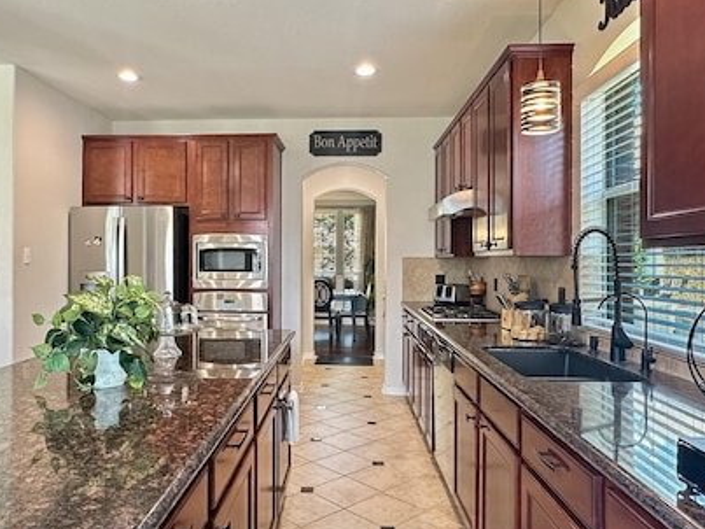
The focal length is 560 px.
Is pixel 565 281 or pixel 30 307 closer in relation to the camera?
pixel 565 281

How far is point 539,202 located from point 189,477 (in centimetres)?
250

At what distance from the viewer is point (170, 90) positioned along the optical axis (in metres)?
4.63

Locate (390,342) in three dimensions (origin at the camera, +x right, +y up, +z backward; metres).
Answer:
(0.38, -0.80, -5.81)

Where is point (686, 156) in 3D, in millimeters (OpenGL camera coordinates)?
(843, 276, -1471)

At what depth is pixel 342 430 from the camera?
4517 mm

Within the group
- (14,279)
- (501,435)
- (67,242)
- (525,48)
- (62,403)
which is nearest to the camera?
(62,403)

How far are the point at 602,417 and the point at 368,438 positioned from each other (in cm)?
298

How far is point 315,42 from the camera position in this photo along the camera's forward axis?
11.9ft

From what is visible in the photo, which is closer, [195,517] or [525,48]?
[195,517]

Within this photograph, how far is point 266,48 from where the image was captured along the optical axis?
3.70 m

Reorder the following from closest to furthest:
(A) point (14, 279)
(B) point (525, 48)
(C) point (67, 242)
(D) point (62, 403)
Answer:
1. (D) point (62, 403)
2. (B) point (525, 48)
3. (A) point (14, 279)
4. (C) point (67, 242)

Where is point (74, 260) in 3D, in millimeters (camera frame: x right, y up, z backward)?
(-2524, 42, -4854)

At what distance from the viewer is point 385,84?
4.57 m

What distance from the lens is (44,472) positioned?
976mm

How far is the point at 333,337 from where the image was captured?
9527mm

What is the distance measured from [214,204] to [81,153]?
4.50 ft

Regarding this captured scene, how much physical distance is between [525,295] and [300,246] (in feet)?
8.61

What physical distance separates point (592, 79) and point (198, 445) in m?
2.51

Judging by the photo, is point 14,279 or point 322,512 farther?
point 14,279

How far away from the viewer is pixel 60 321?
147 centimetres

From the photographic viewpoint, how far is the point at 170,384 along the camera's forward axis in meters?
1.67

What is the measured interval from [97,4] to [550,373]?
3.08 m
